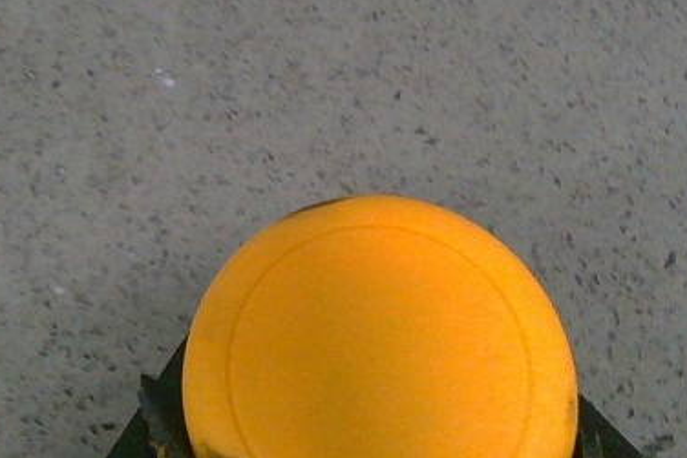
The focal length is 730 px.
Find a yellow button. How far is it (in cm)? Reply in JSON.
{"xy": [380, 380], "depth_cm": 6.7}
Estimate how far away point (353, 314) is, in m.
0.070
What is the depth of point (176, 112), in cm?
21.2
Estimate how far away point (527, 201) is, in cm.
20.5
